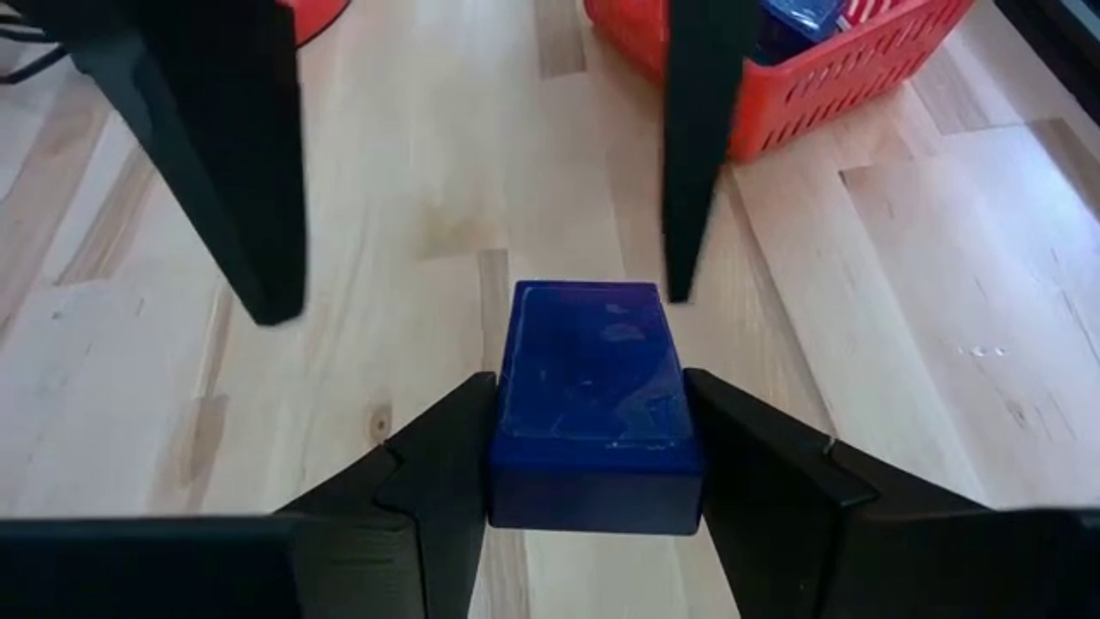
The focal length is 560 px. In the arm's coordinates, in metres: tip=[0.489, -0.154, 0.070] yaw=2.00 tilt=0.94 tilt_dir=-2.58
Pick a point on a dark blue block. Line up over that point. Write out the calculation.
Dark blue block: pixel (592, 387)
Spot straight below the gripper: (600, 400)
Error right in the picture ≈ 0.000 m
Error up in the picture ≈ -0.003 m
Picture right, in the arm's axes = (cos(yaw), sin(yaw)) = (cos(2.00), sin(2.00)) = (-0.416, 0.909)
Picture up, in the arm's axes = (-sin(yaw), cos(yaw)) = (-0.909, -0.416)
Move = error right * picture right + error up * picture up = 0.000 * (-0.416, 0.909) + (-0.003) * (-0.909, -0.416) = (0.003, 0.001) m
New position = tip + move = (0.489, -0.154) + (0.003, 0.001) = (0.492, -0.153) m
Distance to move = sqrt(0.003^2 + 0.001^2) = 0.003 m
Lined up already (within 0.02 m)? 0.003 < 0.02, so yes
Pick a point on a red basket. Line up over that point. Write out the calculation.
Red basket: pixel (808, 69)
Spot straight below the gripper: (600, 400)
Error right in the picture ≈ 0.072 m
Error up in the picture ≈ 0.120 m
Picture right, in the arm's axes = (cos(yaw), sin(yaw)) = (cos(2.00), sin(2.00)) = (-0.416, 0.909)
Picture up, in the arm's axes = (-sin(yaw), cos(yaw)) = (-0.909, -0.416)
Move = error right * picture right + error up * picture up = 0.072 * (-0.416, 0.909) + 0.120 * (-0.909, -0.416) = (-0.139, 0.016) m
New position = tip + move = (0.489, -0.154) + (-0.139, 0.016) = (0.350, -0.138) m
Distance to move = sqrt((-0.139)^2 + 0.016^2) = 0.140 m
Lined up already (within 0.02 m)? 0.140 >= 0.02, so no
